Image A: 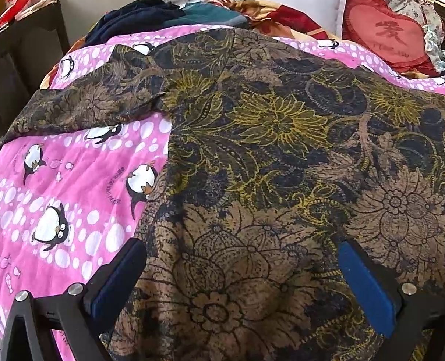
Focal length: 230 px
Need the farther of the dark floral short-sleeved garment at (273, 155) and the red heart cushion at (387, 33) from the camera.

The red heart cushion.

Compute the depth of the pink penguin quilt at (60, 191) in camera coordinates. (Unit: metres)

Around 0.202 m.

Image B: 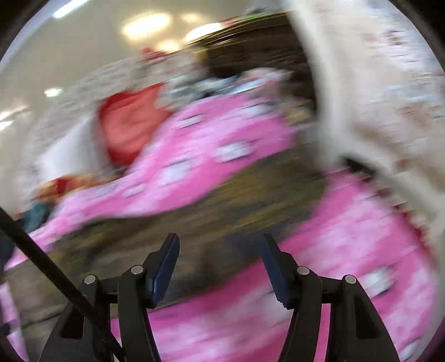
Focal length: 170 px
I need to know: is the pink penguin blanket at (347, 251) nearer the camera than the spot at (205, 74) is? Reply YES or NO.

YES.

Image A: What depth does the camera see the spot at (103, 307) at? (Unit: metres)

Around 0.067 m.

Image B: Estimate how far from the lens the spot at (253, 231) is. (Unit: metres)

Around 0.190 m.

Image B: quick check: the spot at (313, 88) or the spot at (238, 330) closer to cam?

The spot at (238, 330).

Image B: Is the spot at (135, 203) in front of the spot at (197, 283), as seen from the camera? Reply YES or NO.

NO.

